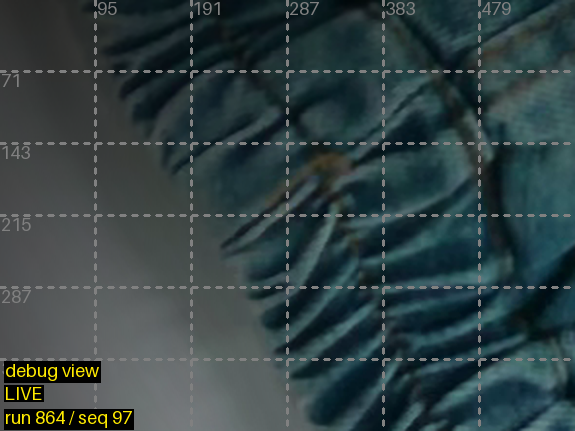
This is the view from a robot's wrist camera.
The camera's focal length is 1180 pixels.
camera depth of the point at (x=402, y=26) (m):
0.187
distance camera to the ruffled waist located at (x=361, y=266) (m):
0.190
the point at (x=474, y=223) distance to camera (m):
0.194
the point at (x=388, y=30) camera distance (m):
0.187
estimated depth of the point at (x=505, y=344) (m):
0.206
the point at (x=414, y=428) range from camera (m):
0.199
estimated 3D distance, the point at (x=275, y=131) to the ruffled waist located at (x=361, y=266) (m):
0.026
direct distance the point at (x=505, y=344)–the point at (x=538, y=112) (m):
0.042
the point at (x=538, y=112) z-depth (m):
0.190
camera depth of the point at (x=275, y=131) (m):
0.184
